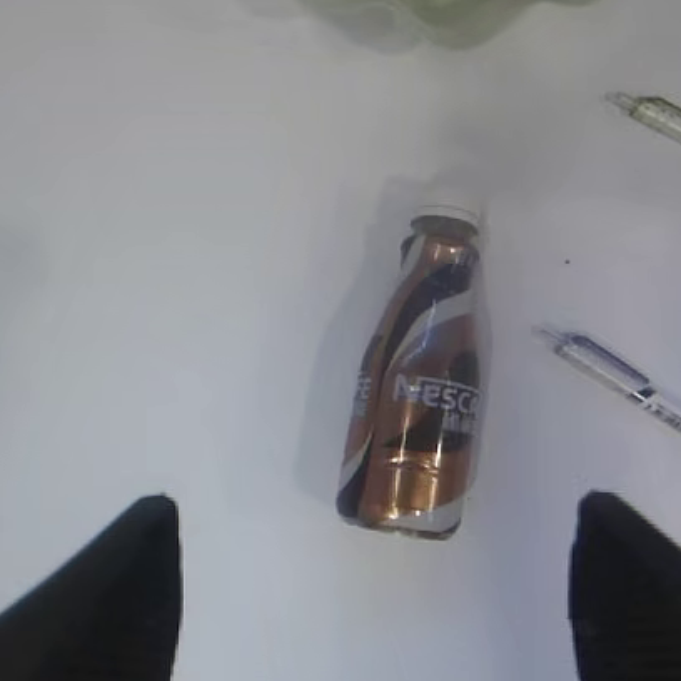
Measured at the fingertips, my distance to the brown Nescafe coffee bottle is 234mm.
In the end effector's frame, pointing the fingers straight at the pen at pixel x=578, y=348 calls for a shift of 104mm to the right and 81mm down.
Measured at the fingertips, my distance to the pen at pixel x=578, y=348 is 312mm.
